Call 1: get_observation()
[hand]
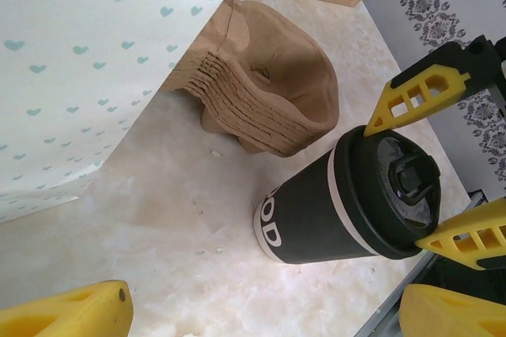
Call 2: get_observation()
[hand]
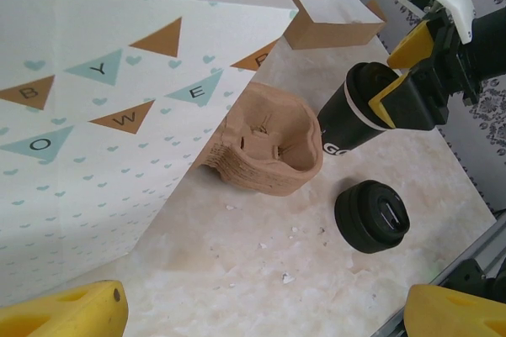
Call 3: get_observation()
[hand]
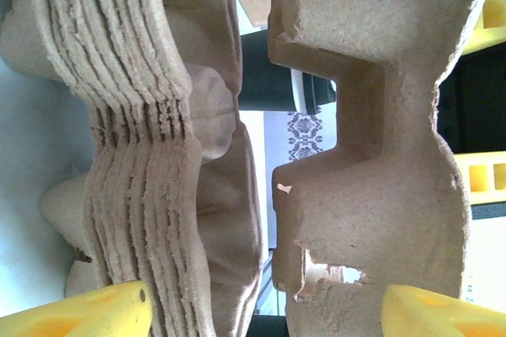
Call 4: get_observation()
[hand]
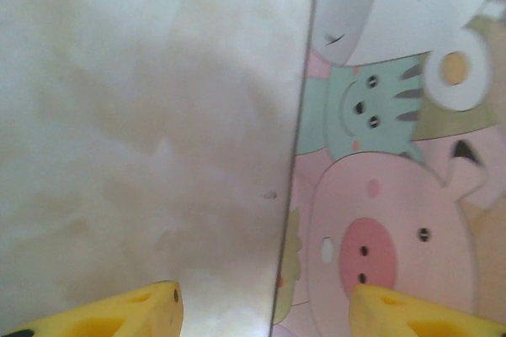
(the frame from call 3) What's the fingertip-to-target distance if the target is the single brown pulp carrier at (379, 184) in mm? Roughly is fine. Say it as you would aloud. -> Forty-six millimetres.
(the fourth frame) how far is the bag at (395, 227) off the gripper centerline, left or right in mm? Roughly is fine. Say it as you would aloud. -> Right thirty-six millimetres.
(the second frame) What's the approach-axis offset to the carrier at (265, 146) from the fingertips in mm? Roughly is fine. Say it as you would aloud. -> Two hundred sixty-nine millimetres.
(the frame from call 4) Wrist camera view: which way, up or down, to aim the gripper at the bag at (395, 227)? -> Up.
